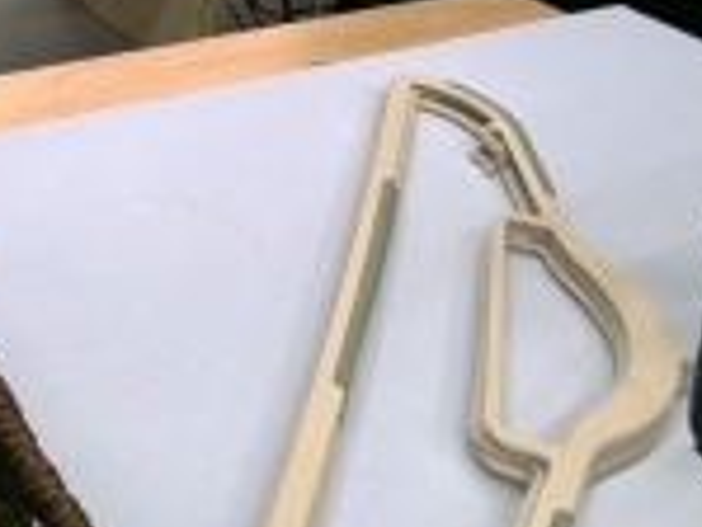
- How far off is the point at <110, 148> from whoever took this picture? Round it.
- 50 cm or so.
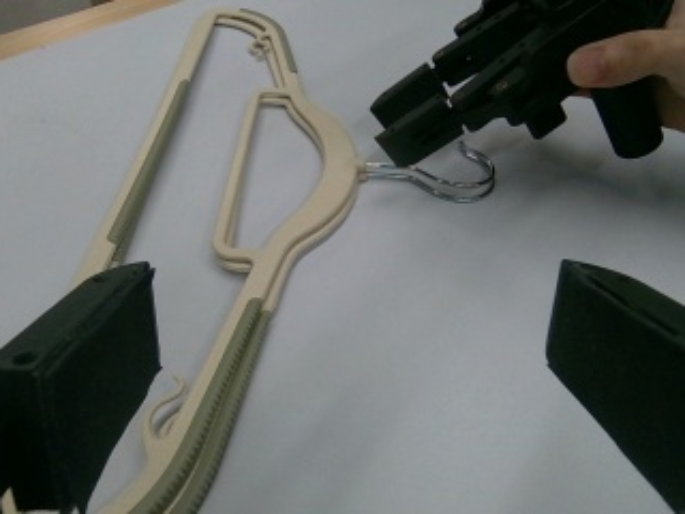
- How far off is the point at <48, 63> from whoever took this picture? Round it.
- 33 cm or so.
